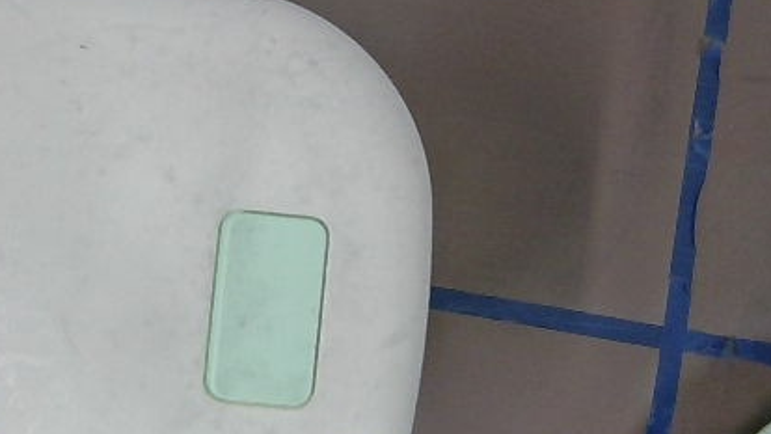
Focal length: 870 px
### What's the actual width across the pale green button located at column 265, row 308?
2.6 centimetres

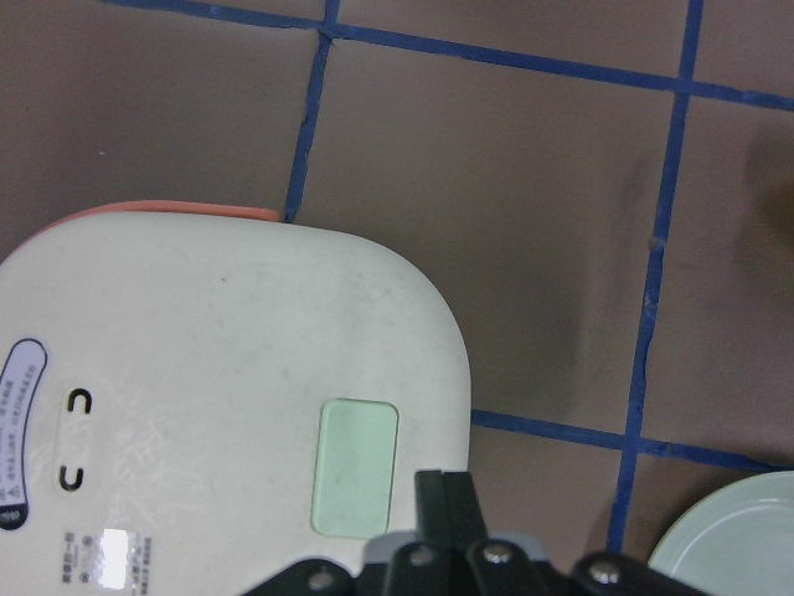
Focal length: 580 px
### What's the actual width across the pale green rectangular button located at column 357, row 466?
2.6 centimetres

